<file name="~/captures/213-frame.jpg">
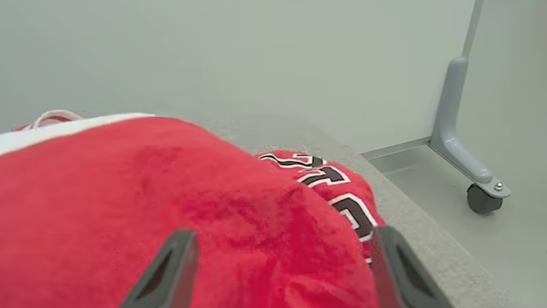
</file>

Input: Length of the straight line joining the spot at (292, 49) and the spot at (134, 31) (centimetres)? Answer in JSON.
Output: {"answer_cm": 23.4}
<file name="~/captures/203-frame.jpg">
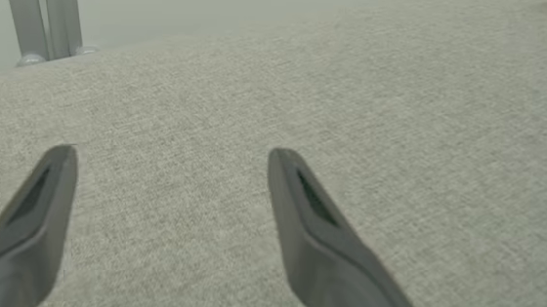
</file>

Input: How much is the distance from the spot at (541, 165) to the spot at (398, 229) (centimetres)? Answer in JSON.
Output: {"answer_cm": 7.8}
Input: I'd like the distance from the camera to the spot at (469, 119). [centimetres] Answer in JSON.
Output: {"answer_cm": 23.6}
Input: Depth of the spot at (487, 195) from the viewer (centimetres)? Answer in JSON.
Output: {"answer_cm": 19.1}
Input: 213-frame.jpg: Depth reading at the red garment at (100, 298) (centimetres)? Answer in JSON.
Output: {"answer_cm": 12.8}
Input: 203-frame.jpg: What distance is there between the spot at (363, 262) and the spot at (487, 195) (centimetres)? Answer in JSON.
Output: {"answer_cm": 12.6}
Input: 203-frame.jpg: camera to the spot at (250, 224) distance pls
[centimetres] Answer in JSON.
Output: {"answer_cm": 16.2}
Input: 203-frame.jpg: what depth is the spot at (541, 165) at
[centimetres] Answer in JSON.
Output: {"answer_cm": 21.3}
